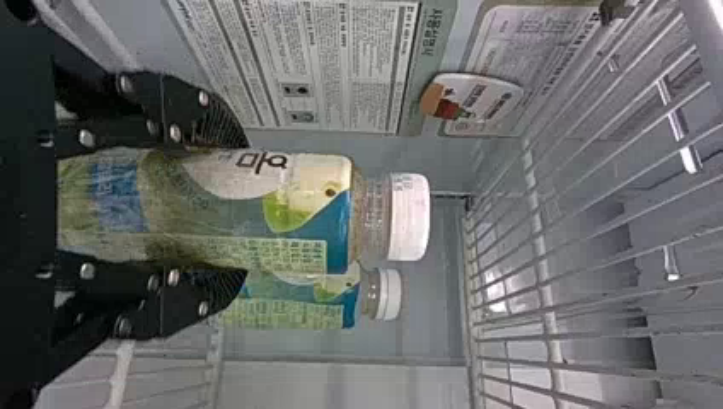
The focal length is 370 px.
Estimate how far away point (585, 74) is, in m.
0.216
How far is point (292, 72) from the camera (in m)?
0.256
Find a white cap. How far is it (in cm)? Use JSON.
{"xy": [410, 215], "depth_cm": 15.0}
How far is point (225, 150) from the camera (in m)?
0.161
